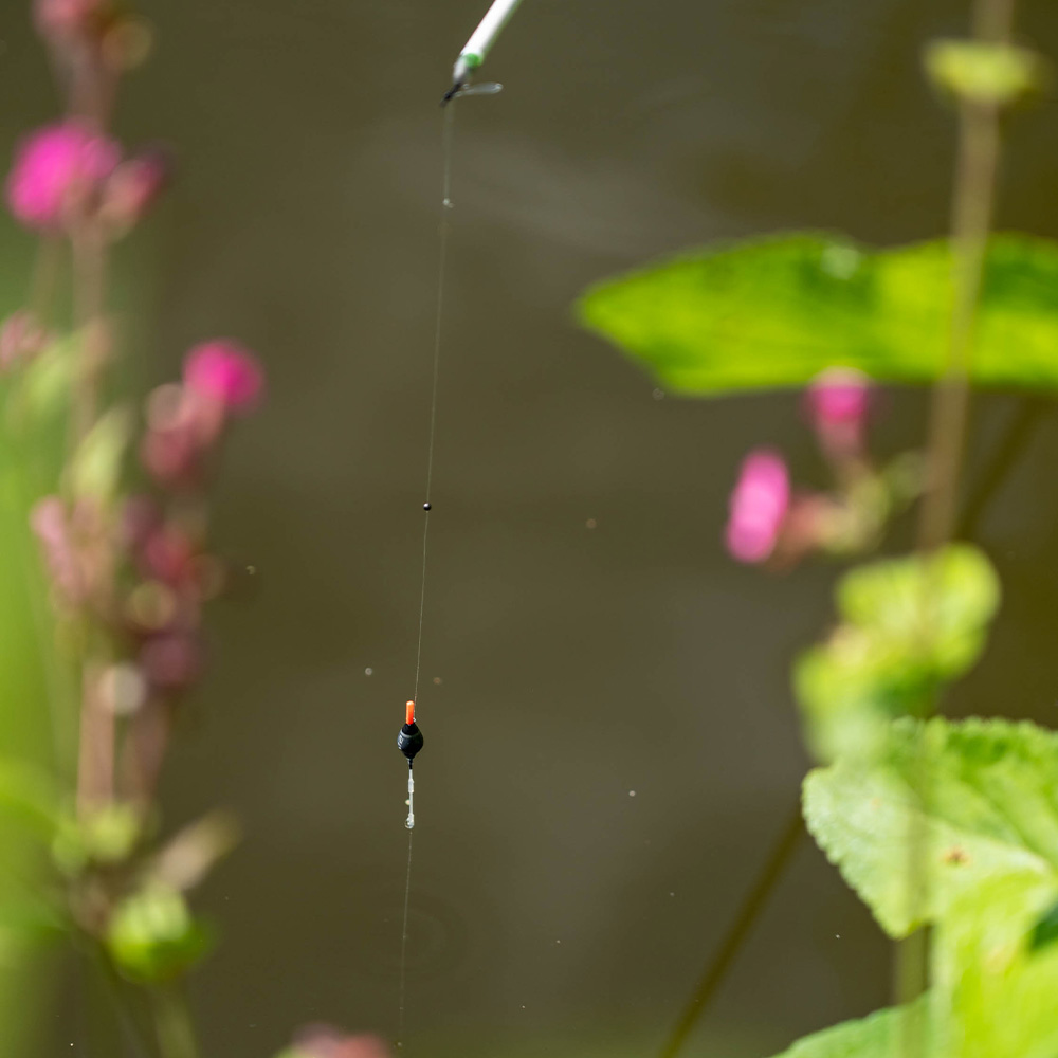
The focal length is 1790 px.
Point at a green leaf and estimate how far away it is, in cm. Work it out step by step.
Position in the image: (893, 645)
Endpoints: (808, 743), (982, 552)
Size in the image = sqrt((982 - 808)^2 + (743 - 552)^2) = 258 px
Physical size ≈ 4.3 cm
Distance from the camera = focal length * physical size / size in the image = 1790 * 4.3 / 258 = 29.8 cm
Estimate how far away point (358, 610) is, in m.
0.334
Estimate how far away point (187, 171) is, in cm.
35.2
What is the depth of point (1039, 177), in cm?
34.1
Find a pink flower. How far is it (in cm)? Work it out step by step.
Position in the image: (758, 507)
Endpoints: (746, 561), (769, 450)
Size in the image = sqrt((769 - 746)^2 + (561 - 450)^2) = 113 px
Physical size ≈ 1.9 cm
Distance from the camera = focal length * physical size / size in the image = 1790 * 1.9 / 113 = 30.1 cm
